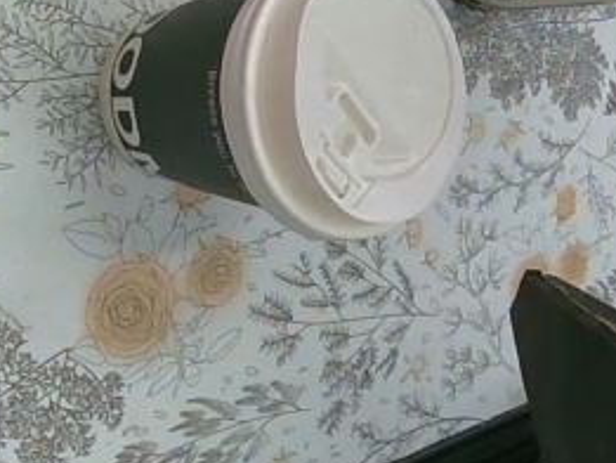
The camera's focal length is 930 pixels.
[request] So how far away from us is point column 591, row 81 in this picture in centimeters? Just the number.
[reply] 55.1
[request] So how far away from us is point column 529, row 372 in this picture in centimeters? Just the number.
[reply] 14.6
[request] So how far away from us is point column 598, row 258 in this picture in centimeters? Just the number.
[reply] 57.4
